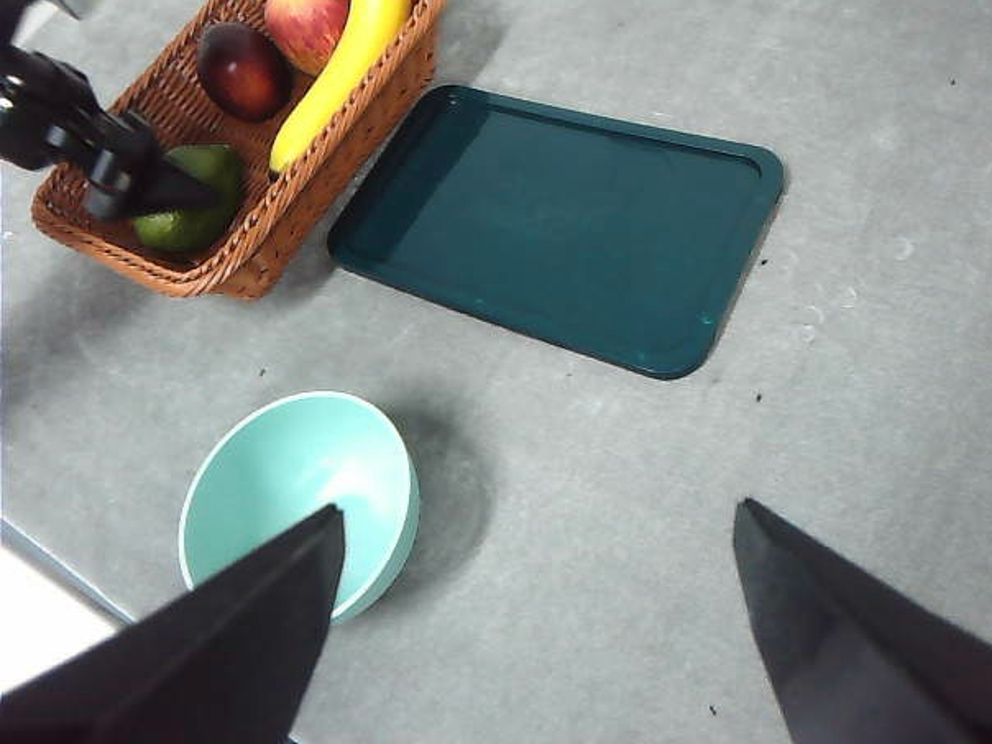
### How far forward along the gripper's axis does the dark green tray located at (x=559, y=227) sit relative to the gripper's fingertips?
0.356 m more.

### left or right for the dark green tray located at (x=559, y=227)
Confirmed: right.

